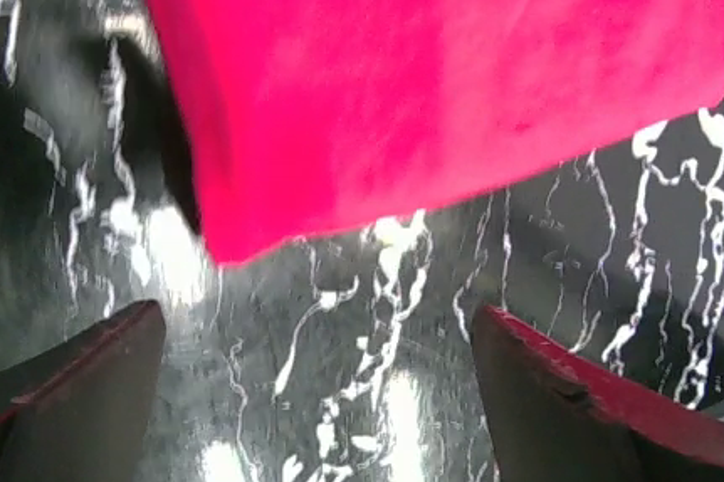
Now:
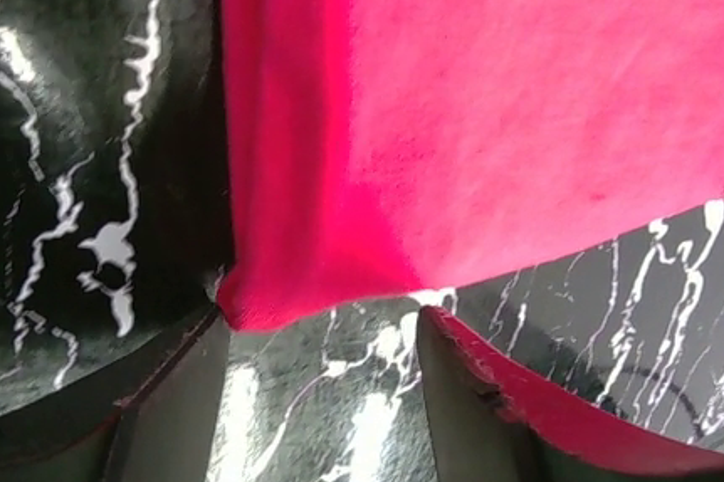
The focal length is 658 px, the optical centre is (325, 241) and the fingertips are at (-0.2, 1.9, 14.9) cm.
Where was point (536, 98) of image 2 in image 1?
[432, 58]
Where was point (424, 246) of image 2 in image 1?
[346, 187]
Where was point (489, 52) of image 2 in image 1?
[375, 31]
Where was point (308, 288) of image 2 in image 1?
[254, 231]
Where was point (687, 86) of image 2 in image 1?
[592, 20]
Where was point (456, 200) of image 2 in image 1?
[370, 149]
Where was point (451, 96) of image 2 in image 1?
[347, 71]
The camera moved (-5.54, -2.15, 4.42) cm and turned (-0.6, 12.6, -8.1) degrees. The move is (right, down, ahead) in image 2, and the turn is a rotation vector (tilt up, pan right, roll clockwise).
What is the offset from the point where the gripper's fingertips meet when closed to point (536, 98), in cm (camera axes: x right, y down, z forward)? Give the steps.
Match in image 1: (432, 58)
Lens distortion: small
With the camera's turn undone = (432, 58) rotated by (0.6, -12.6, 8.1) degrees = (312, 60)
Shift in x = 312 − 536 = -224 px
Pixels from centre = 312 − 325 = -13 px
Depth = (focal length × move right − pixels from centre × move ahead) / shift = (658 × (-5.54) − (-13) × 4.42) / (-224) = (-3645.32 − (-57.46)) / (-224) = -3587.86 / (-224) = 16.0 cm
Right of the camera = (x − centre x) × depth / focal length = (536 − 325) × 16.0 / 658 = 5.1 cm
Down from the camera = (y − centre y) × depth / focal length = (98 − 241) × 16.0 / 658 = -3.5 cm
From the fingertips = (right, down, depth) − fingertips = (5.1, -3.5, 16.0) − (-0.2, 1.9, 14.9) = (5.3, -5.4, 1.1) cm
Between the fingers? no
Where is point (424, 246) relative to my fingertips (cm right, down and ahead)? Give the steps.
Match in image 1: (346, 187)
Lens distortion: small
With the camera's turn undone = (346, 187) rotated by (0.6, -12.6, 8.1) degrees = (208, 172)
Shift in x = 208 − 424 = -216 px
Pixels from centre = 208 − 325 = -117 px
Depth = (focal length × move right − pixels from centre × move ahead) / shift = (658 × (-5.54) − (-117) × 4.42) / (-216) = (-3645.32 − (-517.14)) / (-216) = -3128.18 / (-216) = 14.5 cm
Right of the camera = (x − centre x) × depth / focal length = (424 − 325) × 14.5 / 658 = 2.2 cm
Down from the camera = (y − centre y) × depth / focal length = (246 − 241) × 14.5 / 658 = 0.1 cm
From the fingertips = (right, down, depth) − fingertips = (2.2, 0.1, 14.5) − (-0.2, 1.9, 14.9) = (2.4, -1.8, -0.4) cm
Between the fingers? maybe
